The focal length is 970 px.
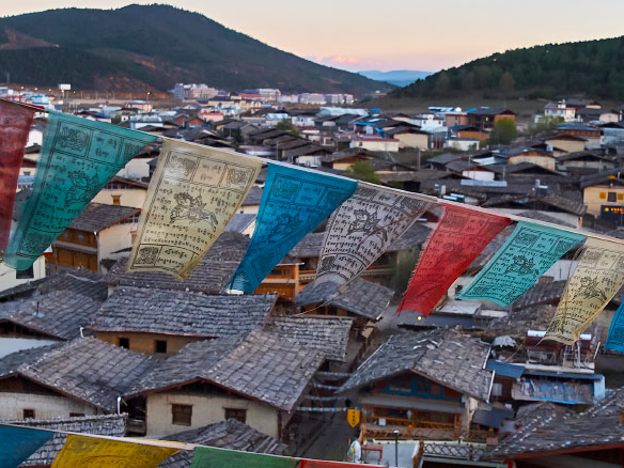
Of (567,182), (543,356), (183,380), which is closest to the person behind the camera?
(183,380)

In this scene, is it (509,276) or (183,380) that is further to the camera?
(183,380)

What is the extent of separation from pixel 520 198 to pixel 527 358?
18.9m

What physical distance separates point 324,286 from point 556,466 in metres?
13.2

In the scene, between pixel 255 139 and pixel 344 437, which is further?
pixel 255 139

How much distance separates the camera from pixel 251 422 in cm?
1777

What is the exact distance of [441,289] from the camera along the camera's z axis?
592cm

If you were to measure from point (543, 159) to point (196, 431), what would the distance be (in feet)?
137

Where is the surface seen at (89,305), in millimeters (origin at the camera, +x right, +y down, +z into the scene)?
(-5384, 1738, 23866)

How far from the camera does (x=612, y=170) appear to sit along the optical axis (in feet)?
160

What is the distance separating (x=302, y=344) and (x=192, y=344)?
2.43 metres

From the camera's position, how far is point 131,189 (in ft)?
127

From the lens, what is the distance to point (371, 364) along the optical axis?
19.2m

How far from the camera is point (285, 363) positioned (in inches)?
767

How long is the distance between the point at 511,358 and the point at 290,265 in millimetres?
8246

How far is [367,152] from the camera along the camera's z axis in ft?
201

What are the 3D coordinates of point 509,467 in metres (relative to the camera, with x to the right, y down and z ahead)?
(2.93, 3.47, 14.11)

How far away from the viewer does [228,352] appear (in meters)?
18.9

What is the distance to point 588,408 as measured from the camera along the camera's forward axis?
1772 cm

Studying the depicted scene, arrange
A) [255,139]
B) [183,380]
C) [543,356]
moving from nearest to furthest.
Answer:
[183,380] → [543,356] → [255,139]

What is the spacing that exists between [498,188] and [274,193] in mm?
41278

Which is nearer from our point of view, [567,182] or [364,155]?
[567,182]

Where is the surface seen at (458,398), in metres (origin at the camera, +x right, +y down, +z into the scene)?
(2.77, 3.09, 17.99)
